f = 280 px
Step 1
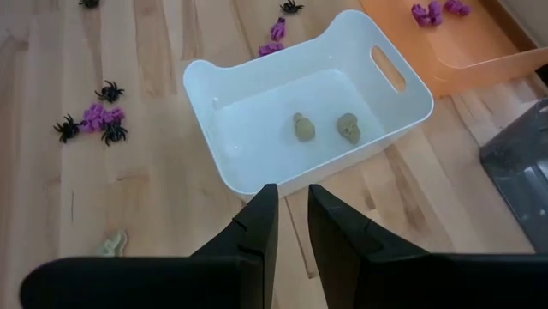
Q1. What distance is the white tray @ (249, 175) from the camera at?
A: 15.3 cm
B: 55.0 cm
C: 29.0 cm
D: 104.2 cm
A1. C

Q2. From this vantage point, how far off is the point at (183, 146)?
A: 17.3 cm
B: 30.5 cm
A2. B

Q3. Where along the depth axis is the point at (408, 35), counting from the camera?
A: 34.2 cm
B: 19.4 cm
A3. A

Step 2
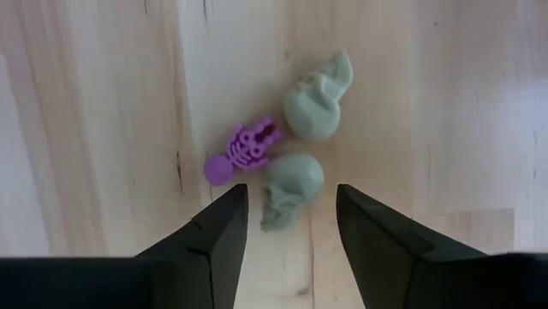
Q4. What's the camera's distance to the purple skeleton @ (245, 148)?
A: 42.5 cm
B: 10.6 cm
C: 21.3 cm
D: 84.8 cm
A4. B

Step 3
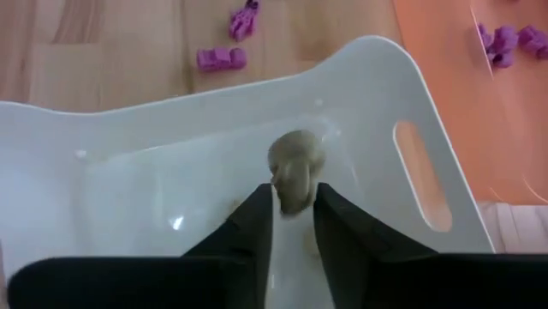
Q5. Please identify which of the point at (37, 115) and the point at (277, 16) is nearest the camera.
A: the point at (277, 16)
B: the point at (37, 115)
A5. B

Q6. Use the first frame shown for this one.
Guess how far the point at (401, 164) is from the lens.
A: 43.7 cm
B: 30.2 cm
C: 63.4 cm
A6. B

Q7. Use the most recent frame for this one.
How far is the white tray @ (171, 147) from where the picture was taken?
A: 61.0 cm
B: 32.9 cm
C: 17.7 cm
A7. C

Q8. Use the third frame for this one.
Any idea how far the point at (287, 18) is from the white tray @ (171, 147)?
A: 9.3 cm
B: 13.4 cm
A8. B

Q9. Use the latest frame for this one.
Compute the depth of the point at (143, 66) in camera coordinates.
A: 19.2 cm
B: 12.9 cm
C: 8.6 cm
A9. A

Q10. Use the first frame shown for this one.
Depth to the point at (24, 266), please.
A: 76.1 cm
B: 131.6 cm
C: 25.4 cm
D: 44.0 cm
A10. C

